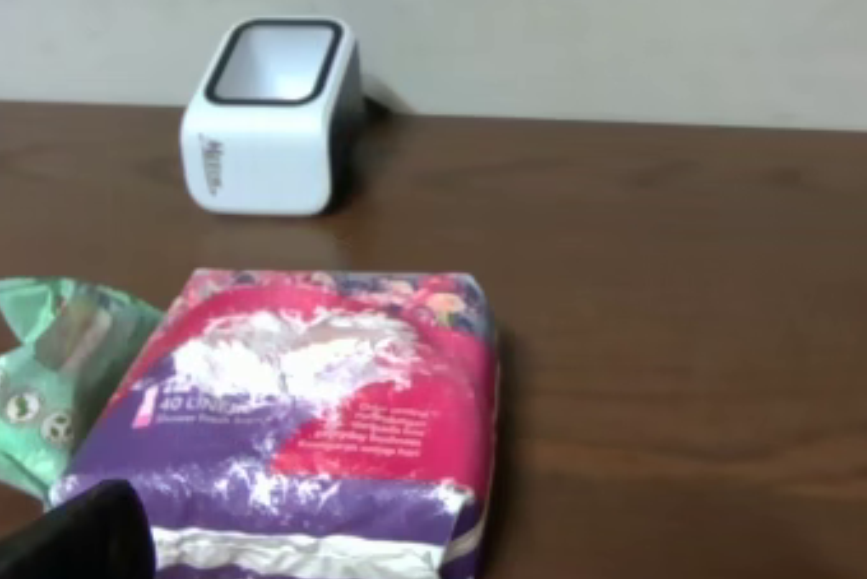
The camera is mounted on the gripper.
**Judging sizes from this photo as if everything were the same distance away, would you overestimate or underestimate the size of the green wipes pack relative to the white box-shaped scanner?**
Overestimate.

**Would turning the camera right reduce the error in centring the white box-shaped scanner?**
No.

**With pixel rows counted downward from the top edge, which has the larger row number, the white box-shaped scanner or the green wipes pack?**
The green wipes pack.

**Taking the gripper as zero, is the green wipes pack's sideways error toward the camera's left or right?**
Left.

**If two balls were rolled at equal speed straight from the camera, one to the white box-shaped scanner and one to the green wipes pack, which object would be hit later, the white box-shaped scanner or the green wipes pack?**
The white box-shaped scanner.

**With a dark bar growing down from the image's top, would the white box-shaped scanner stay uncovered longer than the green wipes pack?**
No.

